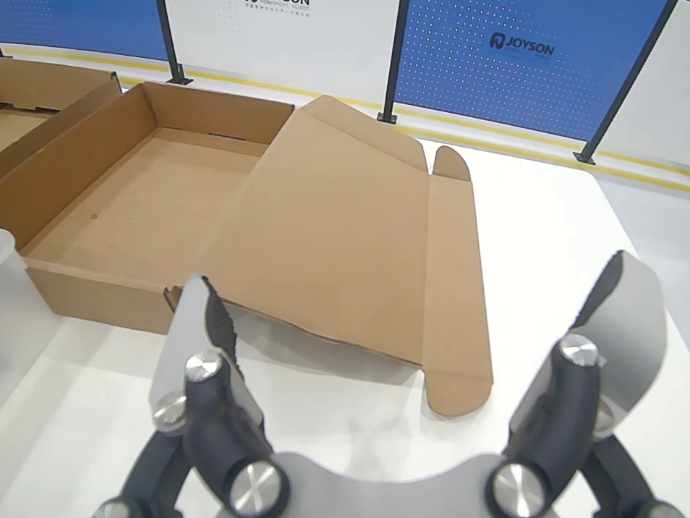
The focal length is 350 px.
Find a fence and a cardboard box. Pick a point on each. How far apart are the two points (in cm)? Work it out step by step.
Fence: at (579, 42), depth ≈ 200.0 cm
Cardboard box: at (328, 231), depth ≈ 33.6 cm
Difference in the image plane ≈ 171.3 cm
Depth difference = 200.0 - 33.6 = 166.4 cm
Distance = √(difference in the image plane² + depth difference²) = √(171.3² + 166.4²) = 238.8 cm
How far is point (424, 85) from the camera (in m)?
2.313
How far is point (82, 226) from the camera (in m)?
0.348
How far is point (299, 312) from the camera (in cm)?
26.5
